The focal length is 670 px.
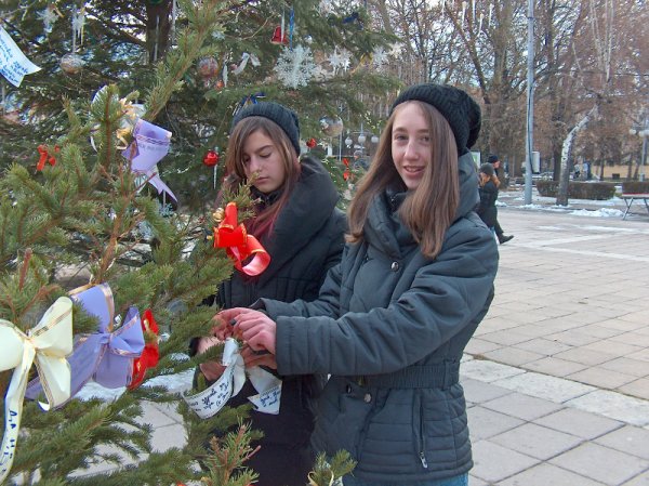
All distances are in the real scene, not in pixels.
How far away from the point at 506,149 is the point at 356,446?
31.9 metres

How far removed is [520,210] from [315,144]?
19026 mm

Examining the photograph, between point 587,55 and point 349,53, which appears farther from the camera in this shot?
point 587,55

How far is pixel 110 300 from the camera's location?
1.13 m

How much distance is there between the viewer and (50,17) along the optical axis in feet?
15.4

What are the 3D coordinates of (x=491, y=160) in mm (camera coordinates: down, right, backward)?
(-1477, 3003, -12109)

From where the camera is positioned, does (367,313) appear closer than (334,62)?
Yes

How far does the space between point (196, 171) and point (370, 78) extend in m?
1.54

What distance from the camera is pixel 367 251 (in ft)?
6.18

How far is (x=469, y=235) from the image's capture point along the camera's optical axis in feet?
5.58

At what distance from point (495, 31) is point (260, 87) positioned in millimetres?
24713

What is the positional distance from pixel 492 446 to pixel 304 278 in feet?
7.52

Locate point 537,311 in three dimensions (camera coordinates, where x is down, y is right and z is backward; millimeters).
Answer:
(755, 2354, -7465)

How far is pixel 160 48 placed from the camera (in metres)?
5.42

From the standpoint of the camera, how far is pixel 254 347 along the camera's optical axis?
5.54ft

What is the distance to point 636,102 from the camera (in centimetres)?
2589

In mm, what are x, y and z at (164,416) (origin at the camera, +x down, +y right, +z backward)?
(1108, -1022, -4316)

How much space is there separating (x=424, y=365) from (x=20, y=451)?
964 mm

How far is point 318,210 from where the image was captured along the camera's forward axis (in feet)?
7.14

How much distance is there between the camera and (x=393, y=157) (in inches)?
74.9

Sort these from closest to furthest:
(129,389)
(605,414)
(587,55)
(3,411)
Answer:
(3,411) < (129,389) < (605,414) < (587,55)

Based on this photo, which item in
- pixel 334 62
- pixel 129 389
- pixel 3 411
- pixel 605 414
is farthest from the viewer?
pixel 334 62

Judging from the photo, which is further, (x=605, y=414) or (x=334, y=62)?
(x=334, y=62)
